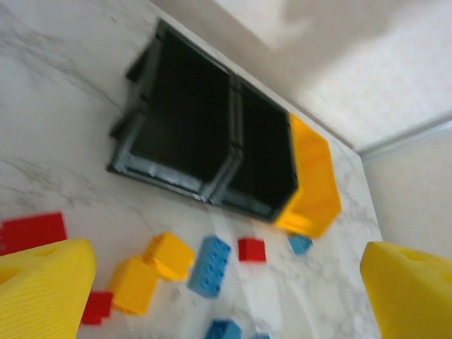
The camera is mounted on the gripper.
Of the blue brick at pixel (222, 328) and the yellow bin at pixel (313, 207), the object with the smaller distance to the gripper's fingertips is the blue brick.
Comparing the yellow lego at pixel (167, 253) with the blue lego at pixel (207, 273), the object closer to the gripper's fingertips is the yellow lego.
